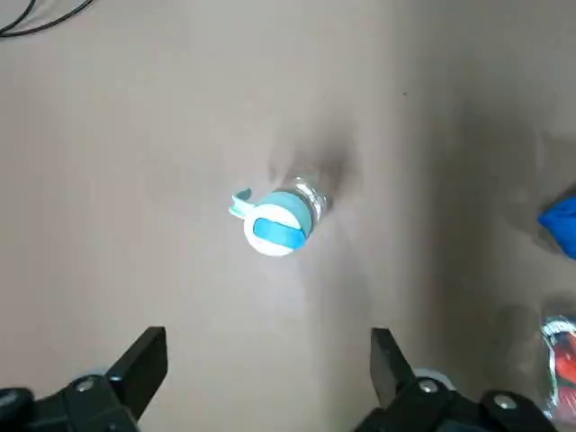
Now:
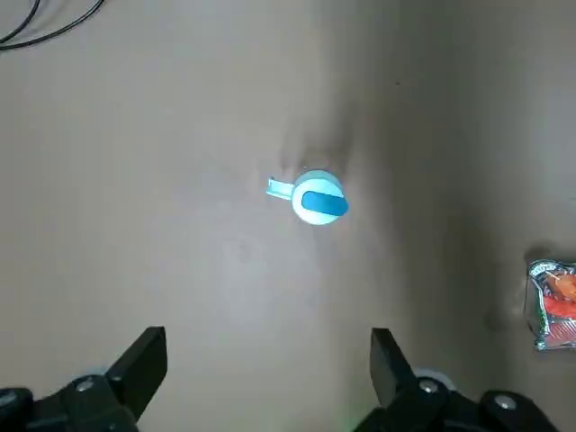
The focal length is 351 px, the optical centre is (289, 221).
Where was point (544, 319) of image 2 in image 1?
[554, 386]
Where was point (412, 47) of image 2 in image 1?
[424, 53]
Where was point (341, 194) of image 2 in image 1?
[300, 223]
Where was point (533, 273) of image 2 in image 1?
[545, 330]
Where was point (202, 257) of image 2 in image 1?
[182, 263]
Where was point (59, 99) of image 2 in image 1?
[55, 90]
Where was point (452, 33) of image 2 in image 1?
[474, 39]
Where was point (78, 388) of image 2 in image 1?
on the gripper
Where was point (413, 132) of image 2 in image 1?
[417, 151]
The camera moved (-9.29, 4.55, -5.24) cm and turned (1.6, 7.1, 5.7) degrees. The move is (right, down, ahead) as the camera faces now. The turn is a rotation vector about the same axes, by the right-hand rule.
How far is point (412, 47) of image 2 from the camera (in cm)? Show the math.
In image 1: (424, 53)
Lens distortion: small
With the camera's turn undone = (424, 53) rotated by (-1.6, -7.1, -5.7) degrees = (359, 61)
Parallax in x = 359 − 412 = -53 px
Pixels from centre = 359 − 289 = 70 px
Depth = (focal length × move right − pixels from centre × move ahead) / parallax = (351 × (-9.29) − 70 × (-5.24)) / (-53) = (-3260.79 − (-366.8)) / (-53) = -2893.99 / (-53) = 54.6 cm
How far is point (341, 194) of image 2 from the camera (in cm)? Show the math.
In image 1: (300, 223)
Lens distortion: small
With the camera's turn undone = (300, 223) rotated by (-1.6, -7.1, -5.7) degrees = (257, 234)
Parallax in x = 257 − 341 = -84 px
Pixels from centre = 257 − 289 = -32 px
Depth = (focal length × move right − pixels from centre × move ahead) / parallax = (351 × (-9.29) − (-32) × (-5.24)) / (-84) = (-3260.79 − 167.68) / (-84) = -3428.47 / (-84) = 40.8 cm
